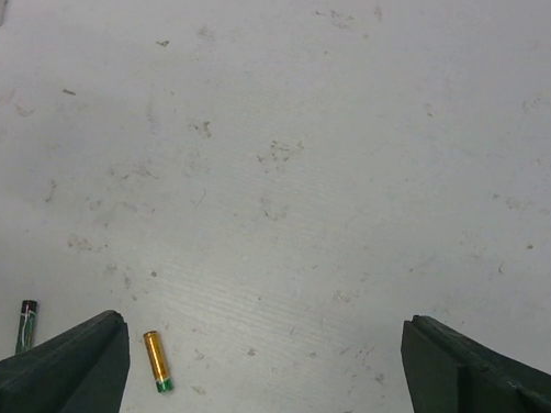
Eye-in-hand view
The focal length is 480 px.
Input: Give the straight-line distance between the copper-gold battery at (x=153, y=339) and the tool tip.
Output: 207 millimeters
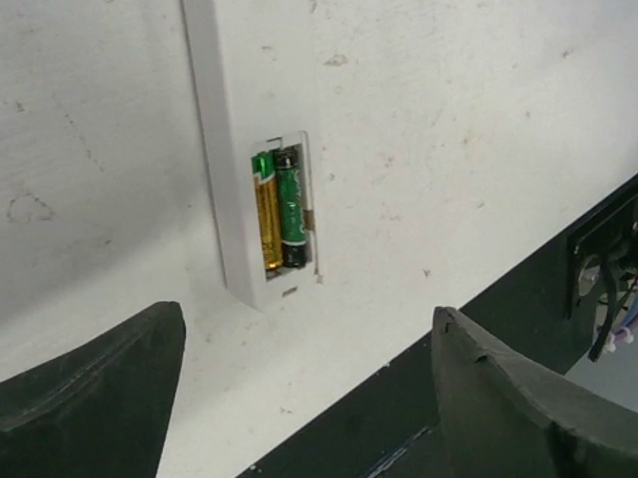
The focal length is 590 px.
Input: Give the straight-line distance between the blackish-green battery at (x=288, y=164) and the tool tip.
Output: 69 millimeters
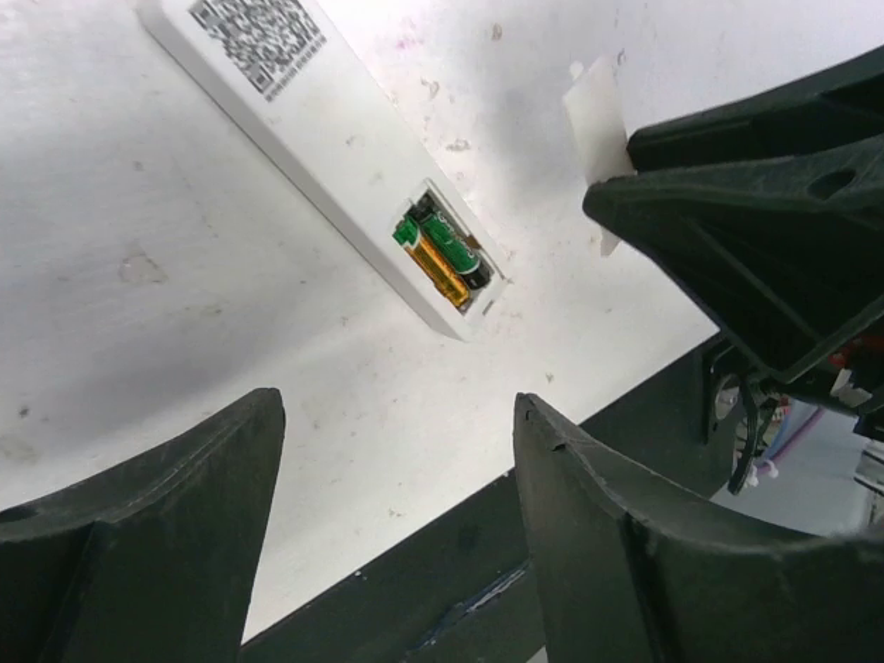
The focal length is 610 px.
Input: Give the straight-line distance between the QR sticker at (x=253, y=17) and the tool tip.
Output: 104 millimeters
